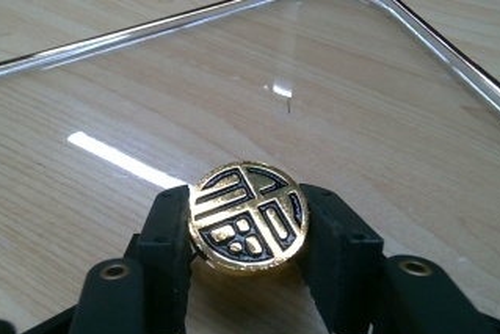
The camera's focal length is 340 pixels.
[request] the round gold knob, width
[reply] 1.2 inches.
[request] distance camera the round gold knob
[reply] 3.5 inches.
